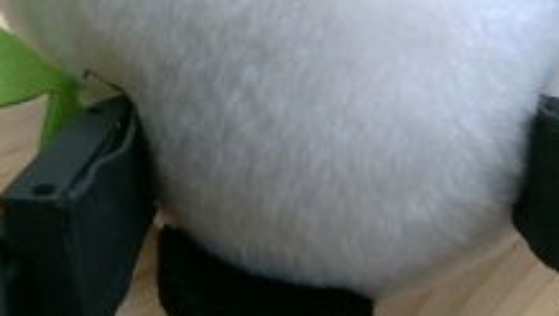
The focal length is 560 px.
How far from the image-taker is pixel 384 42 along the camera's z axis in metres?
0.073

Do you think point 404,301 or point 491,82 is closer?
point 491,82

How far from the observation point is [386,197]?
7.8cm

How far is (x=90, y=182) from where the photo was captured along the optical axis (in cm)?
7.1

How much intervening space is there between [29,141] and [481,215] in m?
0.130

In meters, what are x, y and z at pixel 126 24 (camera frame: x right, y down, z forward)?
(-0.023, -0.020, 0.080)

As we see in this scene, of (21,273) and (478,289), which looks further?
(478,289)

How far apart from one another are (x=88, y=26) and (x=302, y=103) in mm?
37

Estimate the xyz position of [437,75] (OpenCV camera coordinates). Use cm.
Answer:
(2.2, -1.1, 7.6)

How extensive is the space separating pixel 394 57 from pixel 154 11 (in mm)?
34

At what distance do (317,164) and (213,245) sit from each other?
0.075ft

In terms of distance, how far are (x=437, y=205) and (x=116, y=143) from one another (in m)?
0.048

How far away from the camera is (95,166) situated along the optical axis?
7.4 centimetres

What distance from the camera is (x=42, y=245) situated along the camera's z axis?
0.225 feet

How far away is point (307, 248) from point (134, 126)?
3.2 centimetres

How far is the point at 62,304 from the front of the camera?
0.235 feet

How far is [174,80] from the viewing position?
80 millimetres

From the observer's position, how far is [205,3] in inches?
2.92

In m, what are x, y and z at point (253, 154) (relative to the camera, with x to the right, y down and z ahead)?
(-0.004, -0.001, 0.078)

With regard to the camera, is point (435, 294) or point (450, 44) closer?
point (450, 44)

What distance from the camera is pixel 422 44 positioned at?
7.4cm
